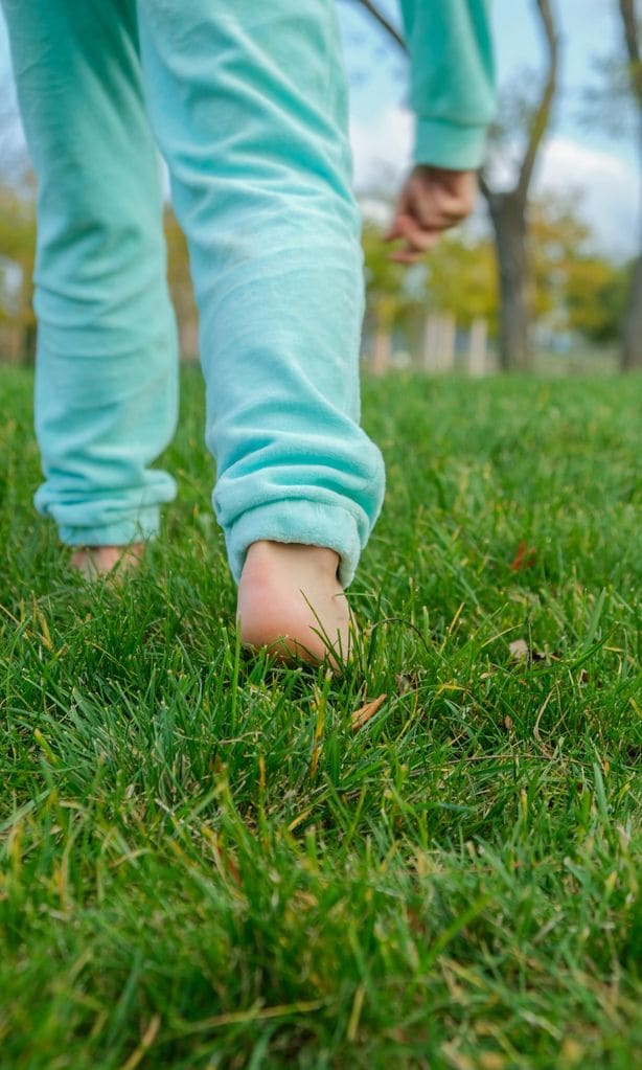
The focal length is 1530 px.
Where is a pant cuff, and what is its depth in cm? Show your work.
Location: (297, 530)
Opposite edges: (226, 530), (359, 537)
Apparent size = √((359 − 226)² + (537 − 530)²) = 133 px
Actual size ≈ 8.5 cm
Distance from the camera = focal length × actual size ÷ apparent size = 1530 × 8.5 ÷ 133 = 97.8 cm
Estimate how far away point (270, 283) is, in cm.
100.7
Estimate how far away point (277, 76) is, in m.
1.013
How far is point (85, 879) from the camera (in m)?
0.840
